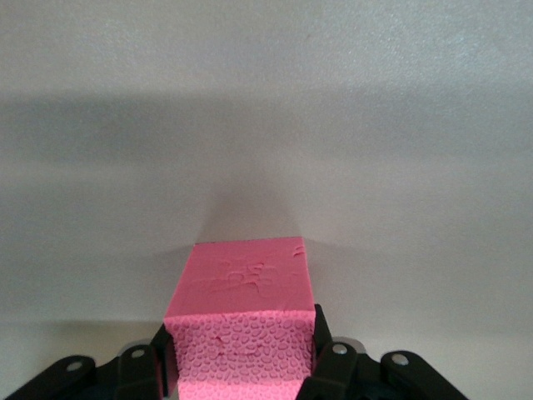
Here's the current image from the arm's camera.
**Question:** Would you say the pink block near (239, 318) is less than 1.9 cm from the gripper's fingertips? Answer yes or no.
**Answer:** no

